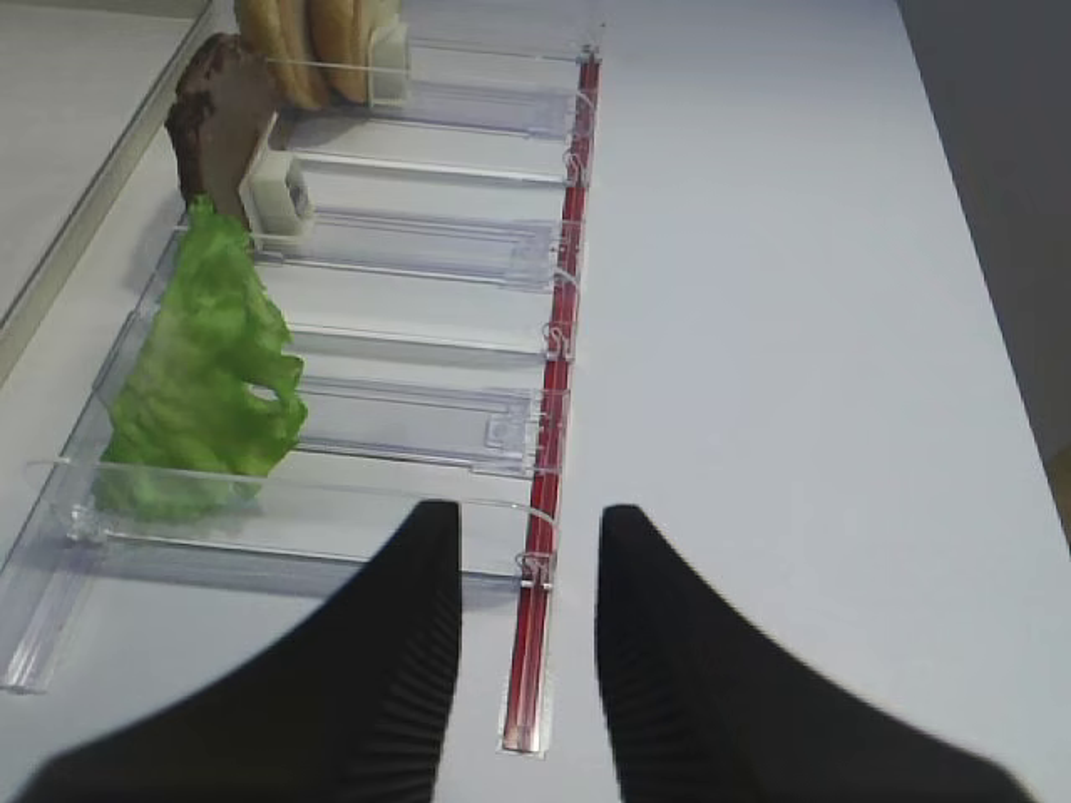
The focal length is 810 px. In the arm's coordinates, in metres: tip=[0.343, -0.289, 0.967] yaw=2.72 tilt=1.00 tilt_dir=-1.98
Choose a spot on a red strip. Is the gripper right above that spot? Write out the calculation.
Red strip: at (563, 404)
Where the gripper would land: (543, 768)
Offset right in the picture ≈ 0.009 m
Offset up in the picture ≈ 0.140 m
Picture right, in the arm's axes = (cos(yaw), sin(yaw)) = (cos(2.72), sin(2.72)) = (-0.912, 0.409)
Picture up, in the arm's axes = (-sin(yaw), cos(yaw)) = (-0.409, -0.912)
Move = offset right × picture right + offset up × picture up = 0.009 × (-0.912, 0.409) + 0.140 × (-0.409, -0.912) = (-0.065, -0.124) m
Target = tip + move = (0.343, -0.289) + (-0.065, -0.124) = (0.278, -0.413) m
Distance to move = √((-0.065)² + (-0.124)²) = 0.140 m
Lined up (within 0.02 m)? 0.140 ≥ 0.02, so no
